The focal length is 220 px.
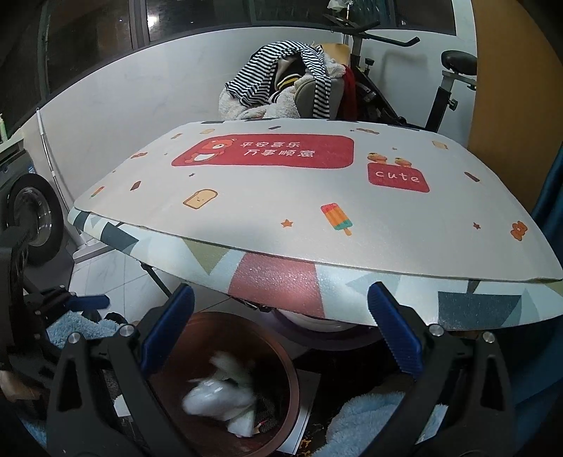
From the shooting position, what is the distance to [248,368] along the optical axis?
15.67 inches

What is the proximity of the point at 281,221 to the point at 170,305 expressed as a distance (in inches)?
6.35

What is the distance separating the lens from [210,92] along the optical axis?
3.344 feet

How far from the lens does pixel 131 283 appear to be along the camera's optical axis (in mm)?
782

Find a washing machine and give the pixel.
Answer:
(25, 207)

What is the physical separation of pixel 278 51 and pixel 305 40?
1.870 feet

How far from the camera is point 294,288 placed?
0.571ft

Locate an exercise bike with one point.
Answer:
[447, 81]

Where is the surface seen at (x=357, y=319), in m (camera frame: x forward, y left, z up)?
(0.148, -0.058, -0.073)

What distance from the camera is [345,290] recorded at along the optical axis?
0.537 ft

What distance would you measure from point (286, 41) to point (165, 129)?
31.56 inches

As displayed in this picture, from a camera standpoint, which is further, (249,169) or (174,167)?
(174,167)

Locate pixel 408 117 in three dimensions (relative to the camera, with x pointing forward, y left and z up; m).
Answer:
(1.048, -0.780, 0.661)

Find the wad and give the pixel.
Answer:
(216, 394)

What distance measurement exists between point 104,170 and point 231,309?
1.093 m

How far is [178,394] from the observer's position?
0.969 feet

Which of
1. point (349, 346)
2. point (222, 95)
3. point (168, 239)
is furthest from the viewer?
point (222, 95)

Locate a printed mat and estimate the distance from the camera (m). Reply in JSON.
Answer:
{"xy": [317, 197], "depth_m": 0.259}

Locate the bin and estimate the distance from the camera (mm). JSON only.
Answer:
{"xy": [282, 355], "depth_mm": 261}

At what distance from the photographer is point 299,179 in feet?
0.975

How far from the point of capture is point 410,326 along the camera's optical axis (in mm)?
68

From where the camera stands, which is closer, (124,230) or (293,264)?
(293,264)
